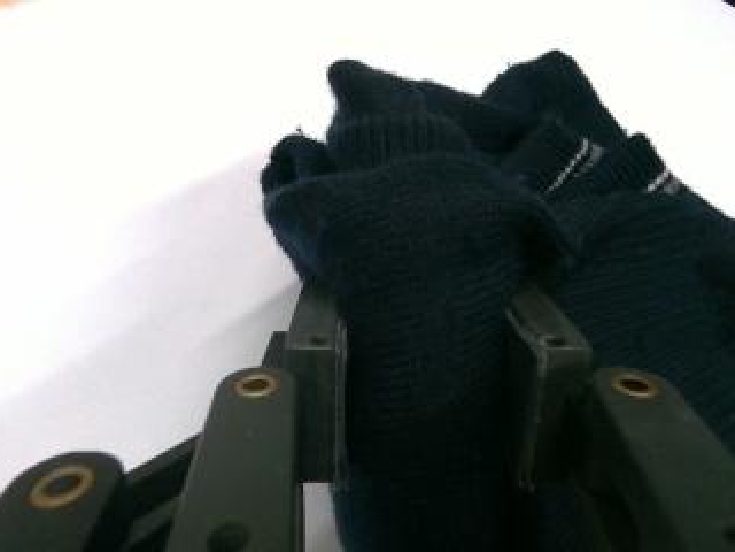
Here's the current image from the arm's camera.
Out of the surface at (262, 412) and the surface at (129, 157), the one further from the camera is the surface at (129, 157).
Out of the surface at (31, 116) and the surface at (60, 327), the one further from the camera is the surface at (31, 116).
Out of the surface at (28, 451) and the surface at (33, 79), the one further from the camera is the surface at (33, 79).
In this image, the depth of the surface at (345, 341) is roughly 8.4cm.
The surface at (129, 157) lies at a distance from the surface at (31, 116) of about 4.9cm.
